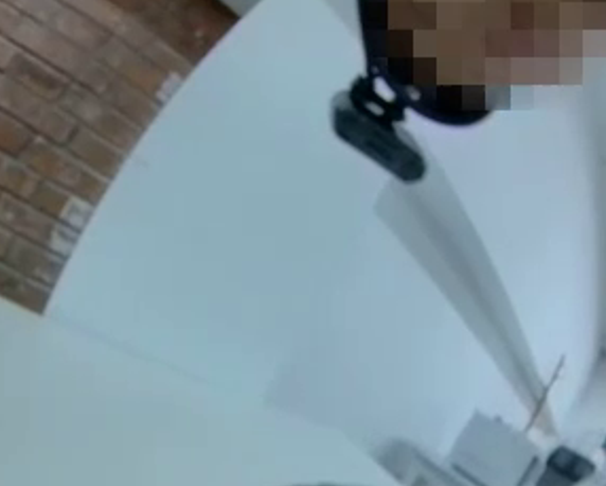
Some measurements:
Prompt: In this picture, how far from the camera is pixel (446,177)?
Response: 82.8cm or so.

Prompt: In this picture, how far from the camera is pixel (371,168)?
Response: 64.2cm or so.

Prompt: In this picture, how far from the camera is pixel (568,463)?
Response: 131.3cm or so.

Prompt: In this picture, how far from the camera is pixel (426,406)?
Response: 121.0cm or so.

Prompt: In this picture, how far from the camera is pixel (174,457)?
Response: 24.9cm or so.

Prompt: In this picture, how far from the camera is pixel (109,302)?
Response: 41.4cm or so.

